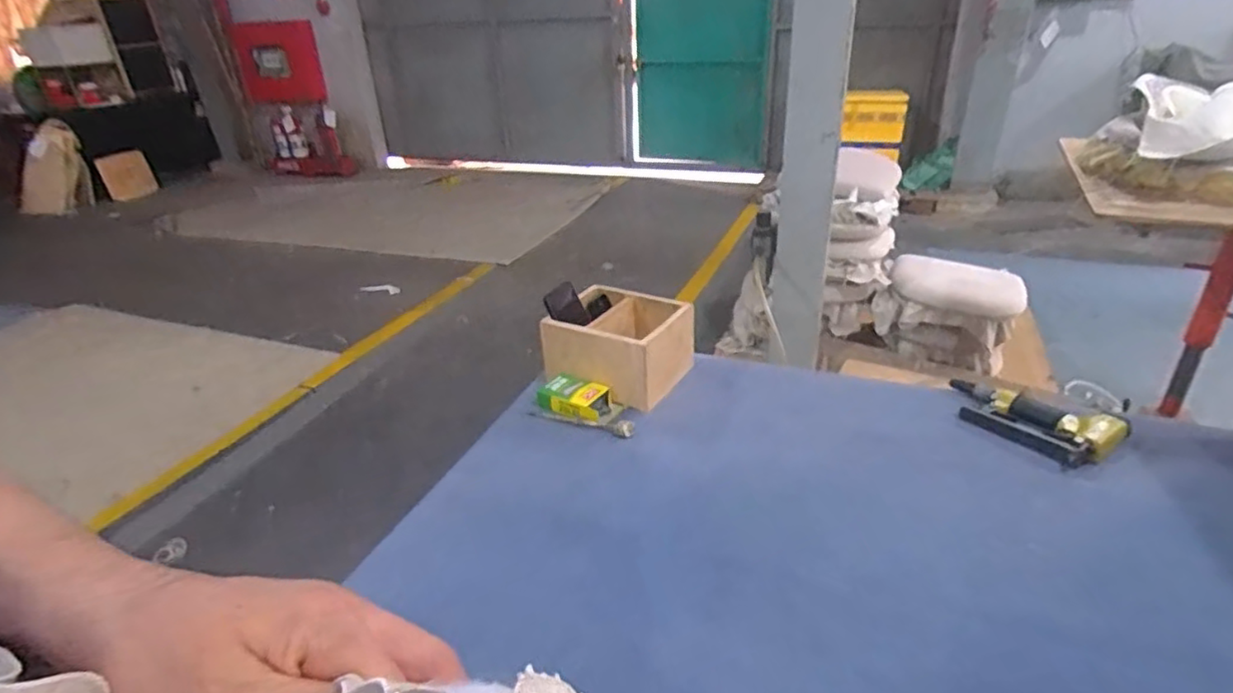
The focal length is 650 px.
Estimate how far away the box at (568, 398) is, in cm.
113.5
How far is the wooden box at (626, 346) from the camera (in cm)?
120.2
